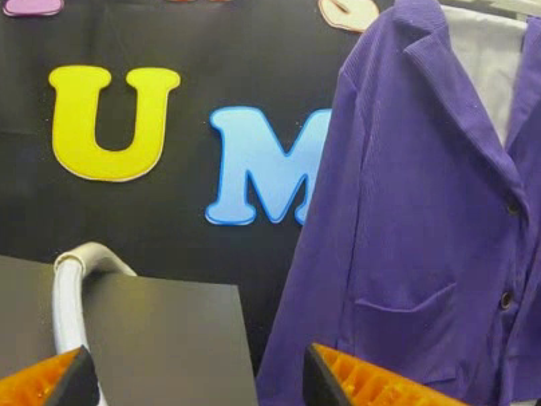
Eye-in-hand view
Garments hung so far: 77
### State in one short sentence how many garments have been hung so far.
So far, 77 garments have been hung.

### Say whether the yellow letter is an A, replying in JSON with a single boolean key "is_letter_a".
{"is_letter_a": false}

### distance from camera to pixel 181,188 in metres? Reply in plain English.
It's roughly 1.016 m from the lens.

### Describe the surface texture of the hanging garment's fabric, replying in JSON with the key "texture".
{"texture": "fine ribbed lines, like corduroy"}

### how far behind the purple jacket at 449,233, depth-wise, is pixel 31,208 in metres? Reply in plain English.
Something like 0.481 m.

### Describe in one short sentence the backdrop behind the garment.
The backdrop is a black surface decorated with colourful cut-out letters.

### What's nearer the camera in this picture, pixel 71,90 or pixel 413,59? Reply in plain English.
Pixel 413,59, by the look of it.

### Need the closer of the grey cabinet-like box at 0,324 and pixel 401,203 to the camera. Reply in plain English.
The grey cabinet-like box at 0,324.

